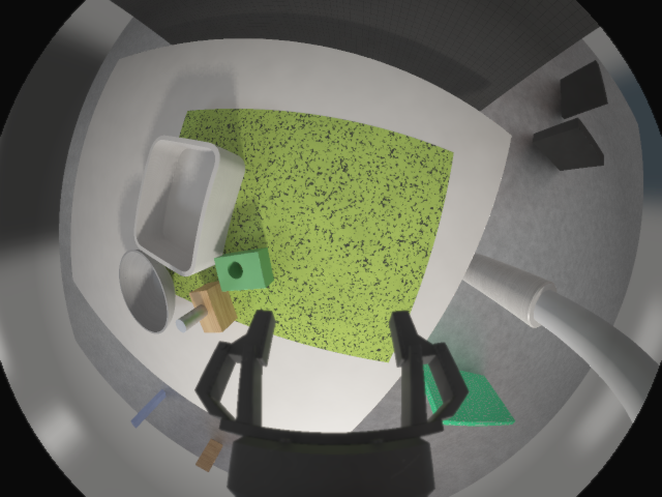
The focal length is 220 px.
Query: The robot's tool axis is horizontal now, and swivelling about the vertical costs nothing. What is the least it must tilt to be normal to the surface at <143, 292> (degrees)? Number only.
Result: 42
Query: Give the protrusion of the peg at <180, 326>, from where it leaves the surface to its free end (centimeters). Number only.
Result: 5.1
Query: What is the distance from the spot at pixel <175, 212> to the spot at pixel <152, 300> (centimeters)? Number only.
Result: 18.4
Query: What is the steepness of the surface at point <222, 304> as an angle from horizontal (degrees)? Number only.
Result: 90
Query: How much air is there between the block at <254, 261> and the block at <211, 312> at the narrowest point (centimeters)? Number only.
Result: 1.3
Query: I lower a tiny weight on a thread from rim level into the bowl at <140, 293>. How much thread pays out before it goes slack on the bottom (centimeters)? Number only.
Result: 5.9
